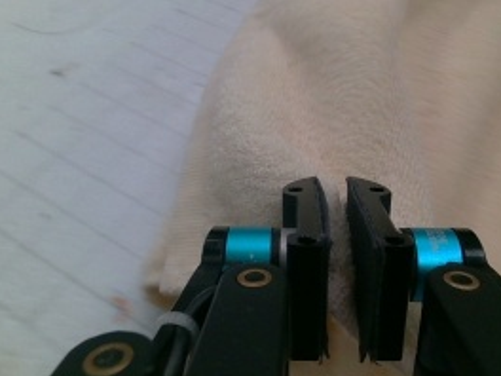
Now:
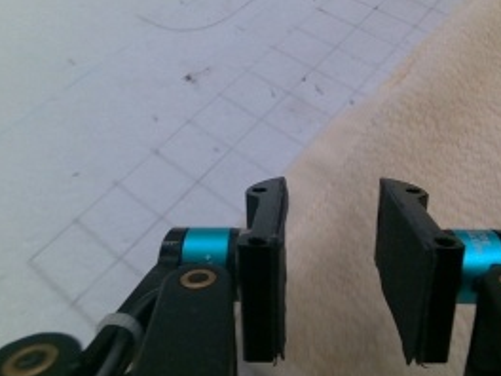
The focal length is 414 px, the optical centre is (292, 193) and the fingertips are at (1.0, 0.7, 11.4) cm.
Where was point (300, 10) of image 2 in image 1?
[161, 11]
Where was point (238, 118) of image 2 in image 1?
[100, 103]
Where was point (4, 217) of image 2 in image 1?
out of view
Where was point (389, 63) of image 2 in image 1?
[233, 51]
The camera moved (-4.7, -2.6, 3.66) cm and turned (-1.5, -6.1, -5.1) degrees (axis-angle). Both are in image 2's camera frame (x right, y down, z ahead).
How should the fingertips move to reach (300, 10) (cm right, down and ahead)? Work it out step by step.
Match in image 1: (161, 11)
Lens distortion: small
Corrected for the turn = (161, 11) rotated by (1.5, 6.1, 5.1) degrees = (223, -6)
Disparity in x = 223 - 300 = -77 px
Pixels from centre = 223 - 292 = -69 px
Depth = (focal length * move right - pixels from centre * move ahead) / disparity = (414 * (-4.7) - (-69) * 3.66) / (-77) = (-1945.8 - (-252.54)) / (-77) = -1693.26 / (-77) = 22.0 cm
Right of the camera = (x - centre x) * depth / focal length = (300 - 292) * 22.0 / 414 = 0.4 cm
Down from the camera = (y - centre y) * depth / focal length = (10 - 193) * 22.0 / 414 = -9.7 cm
From the fingertips = (right, down, depth) - fingertips = (0.4, -9.7, 22.0) - (1.0, 0.7, 11.4) = (-0.6, -10.4, 10.6) cm
If I closed now, would that point be between the fingertips? no
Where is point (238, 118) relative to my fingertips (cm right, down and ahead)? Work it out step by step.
Match in image 1: (100, 103)
Lens distortion: small
Corrected for the turn = (100, 103) rotated by (1.5, 6.1, 5.1) degrees = (159, 81)
Disparity in x = 159 - 238 = -79 px
Pixels from centre = 159 - 292 = -133 px
Depth = (focal length * move right - pixels from centre * move ahead) / disparity = (414 * (-4.7) - (-133) * 3.66) / (-79) = (-1945.8 - (-486.78)) / (-79) = -1459.02 / (-79) = 18.5 cm
Right of the camera = (x - centre x) * depth / focal length = (238 - 292) * 18.5 / 414 = -2.4 cm
Down from the camera = (y - centre y) * depth / focal length = (118 - 193) * 18.5 / 414 = -3.4 cm
From the fingertips = (right, down, depth) - fingertips = (-2.4, -3.4, 18.5) - (1.0, 0.7, 11.4) = (-3.4, -4.1, 7.1) cm
If I closed now, would that point be between the fingertips? no
